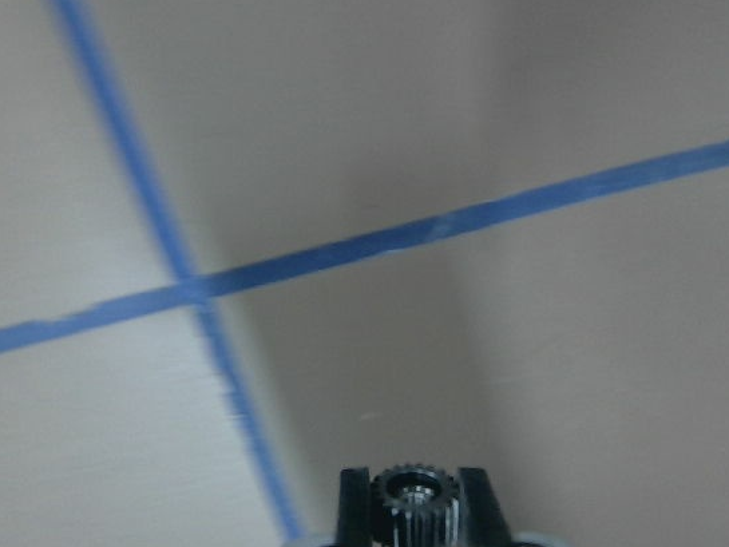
dist the spot at [420, 335] to the spot at [122, 466] (centimetres)? Use a full sentence.
Between the spot at [420, 335] and the spot at [122, 466], the distance is 14.5 centimetres.
How far from the camera would you say the spot at [189, 135] is (centimetres)? Use a full sentence.
The spot at [189, 135] appears at a camera distance of 23.3 centimetres.
How far apart, point to point, are the spot at [59, 516] and the spot at [614, 483] (centimetres)? Use a full sentence.
The segment joining the spot at [59, 516] and the spot at [614, 483] has a length of 25.6 centimetres.
Between the spot at [59, 516] and the spot at [411, 500], which is nearer the lens? Use a full sentence.
Comparing the spot at [411, 500] with the spot at [59, 516], the nearer to the camera is the spot at [411, 500].
Guess how far the spot at [420, 335] is from the lens. [centimetres] Use a full sentence.
In this image, the depth of the spot at [420, 335] is roughly 26.1 centimetres.
Estimate the true distance between the spot at [135, 335] and the spot at [189, 135]. [centimetres] Use a full sentence.
The Euclidean distance from the spot at [135, 335] to the spot at [189, 135] measures 8.5 centimetres.
